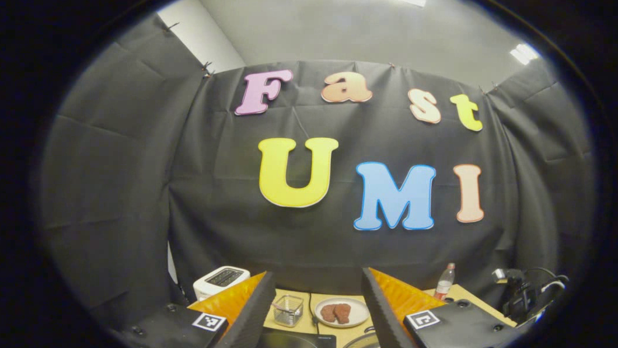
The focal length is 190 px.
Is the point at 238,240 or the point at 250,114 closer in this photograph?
the point at 238,240

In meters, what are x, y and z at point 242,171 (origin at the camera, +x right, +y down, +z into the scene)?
(-0.315, -0.018, 0.846)

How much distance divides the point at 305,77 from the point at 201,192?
0.973 metres

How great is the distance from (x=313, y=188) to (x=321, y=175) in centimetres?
7.5

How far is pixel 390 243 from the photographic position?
695 millimetres

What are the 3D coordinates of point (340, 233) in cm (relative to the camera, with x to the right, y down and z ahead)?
(13.2, 28.4, 73.7)

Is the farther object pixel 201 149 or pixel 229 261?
pixel 201 149

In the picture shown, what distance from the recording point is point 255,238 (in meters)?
0.768

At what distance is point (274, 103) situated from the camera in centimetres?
98.2

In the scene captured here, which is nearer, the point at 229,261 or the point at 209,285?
the point at 209,285

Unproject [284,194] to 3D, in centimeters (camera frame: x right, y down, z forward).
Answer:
(-10.6, 9.8, 79.6)

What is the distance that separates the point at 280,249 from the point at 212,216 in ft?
1.236

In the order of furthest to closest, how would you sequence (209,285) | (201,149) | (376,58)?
(376,58), (201,149), (209,285)

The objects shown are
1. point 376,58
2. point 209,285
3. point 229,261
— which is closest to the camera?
point 209,285

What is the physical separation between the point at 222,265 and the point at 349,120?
1052 millimetres

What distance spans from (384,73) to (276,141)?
0.878 m

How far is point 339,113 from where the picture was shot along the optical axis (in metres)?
0.908

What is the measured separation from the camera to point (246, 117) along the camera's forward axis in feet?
3.141

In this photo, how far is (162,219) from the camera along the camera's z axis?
0.706 m

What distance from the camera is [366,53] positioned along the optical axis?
6.888 feet

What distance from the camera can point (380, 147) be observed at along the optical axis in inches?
32.32

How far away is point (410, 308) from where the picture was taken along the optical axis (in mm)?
67

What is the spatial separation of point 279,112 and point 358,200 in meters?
0.651
